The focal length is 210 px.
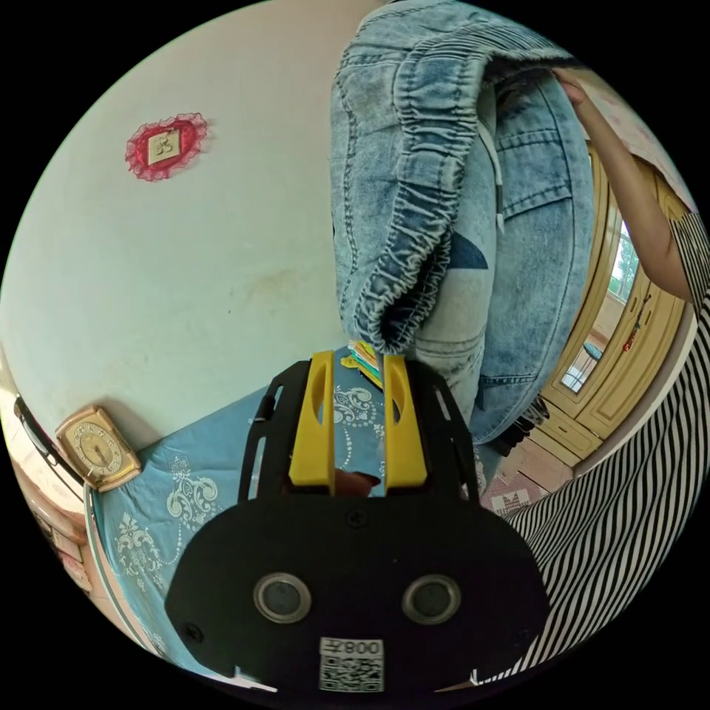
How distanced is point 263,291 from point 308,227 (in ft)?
1.323

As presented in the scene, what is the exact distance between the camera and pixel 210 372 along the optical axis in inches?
36.43

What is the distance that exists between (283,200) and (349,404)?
1.115m

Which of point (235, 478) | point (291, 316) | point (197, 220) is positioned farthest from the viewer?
point (291, 316)

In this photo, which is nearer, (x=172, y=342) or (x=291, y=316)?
(x=172, y=342)

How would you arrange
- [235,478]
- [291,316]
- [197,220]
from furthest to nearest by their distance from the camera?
1. [291,316]
2. [235,478]
3. [197,220]

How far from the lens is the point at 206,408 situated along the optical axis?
97.9 cm

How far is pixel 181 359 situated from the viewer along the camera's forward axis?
0.785 metres

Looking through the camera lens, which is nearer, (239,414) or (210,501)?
(210,501)

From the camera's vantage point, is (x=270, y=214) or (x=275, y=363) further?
(x=275, y=363)

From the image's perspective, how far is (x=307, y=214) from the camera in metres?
0.873

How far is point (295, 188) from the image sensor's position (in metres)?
0.753

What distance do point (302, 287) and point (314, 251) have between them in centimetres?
20.7

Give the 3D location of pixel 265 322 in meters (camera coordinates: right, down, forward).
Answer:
(-0.491, -0.210, 1.035)

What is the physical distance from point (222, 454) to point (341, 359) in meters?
0.932

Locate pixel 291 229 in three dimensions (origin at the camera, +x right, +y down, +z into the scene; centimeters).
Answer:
(-32.4, -64.5, 86.8)

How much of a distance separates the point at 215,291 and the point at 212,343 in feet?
0.853

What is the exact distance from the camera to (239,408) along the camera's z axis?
3.501ft

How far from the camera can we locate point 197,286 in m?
0.706

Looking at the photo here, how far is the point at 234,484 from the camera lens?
2.448 ft

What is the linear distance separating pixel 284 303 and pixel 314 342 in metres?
0.358

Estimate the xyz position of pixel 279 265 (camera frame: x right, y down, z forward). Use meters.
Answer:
(-0.389, -0.480, 0.930)

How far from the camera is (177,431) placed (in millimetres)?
872
